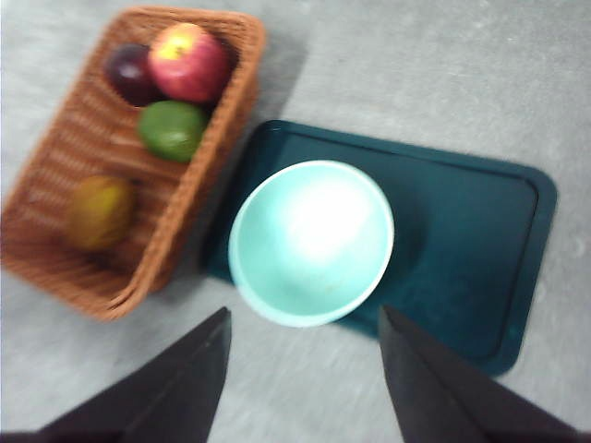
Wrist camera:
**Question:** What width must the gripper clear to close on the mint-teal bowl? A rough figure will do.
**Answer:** about 12 cm

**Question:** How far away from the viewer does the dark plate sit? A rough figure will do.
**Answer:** about 32 cm

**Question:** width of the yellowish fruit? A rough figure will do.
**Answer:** about 5 cm

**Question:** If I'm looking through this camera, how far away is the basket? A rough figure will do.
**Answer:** about 42 cm

